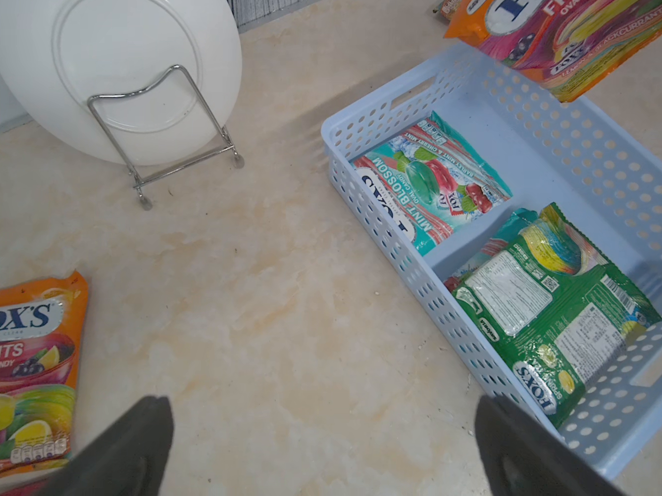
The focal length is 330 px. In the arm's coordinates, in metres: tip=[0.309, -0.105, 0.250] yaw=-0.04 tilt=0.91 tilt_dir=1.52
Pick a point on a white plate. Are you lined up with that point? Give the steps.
White plate: at (105, 6)
Going straight down, the gripper lands at: (311, 389)
Gap right in the image ≈ -0.160 m
Gap up in the image ≈ 0.253 m
Image right, in the arm's axes = (cos(yaw), sin(yaw)) = (cos(-0.04), sin(-0.04)) = (0.999, -0.040)
Image up, in the arm's axes = (-sin(yaw), cos(yaw)) = (0.040, 0.999)
Move = gap right × image right + gap up × image up = -0.160 × (0.999, -0.040) + 0.253 × (0.040, 0.999) = (-0.150, 0.259) m
New position = tip + move = (0.309, -0.105) + (-0.150, 0.259) = (0.159, 0.154) m
Distance to move = √((-0.150)² + 0.259²) = 0.299 m
Lined up (within 0.02 m)? 0.299 ≥ 0.02, so no
